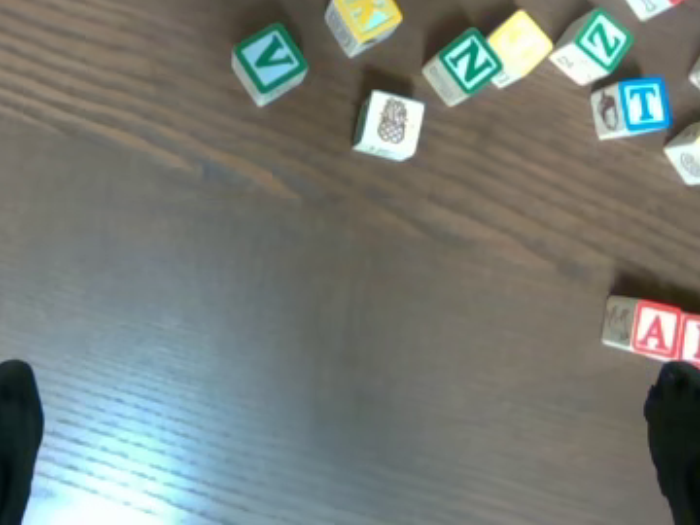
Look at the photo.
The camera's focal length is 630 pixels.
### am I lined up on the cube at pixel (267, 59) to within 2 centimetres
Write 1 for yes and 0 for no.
0

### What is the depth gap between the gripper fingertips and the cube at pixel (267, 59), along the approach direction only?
Looks like 257 millimetres.

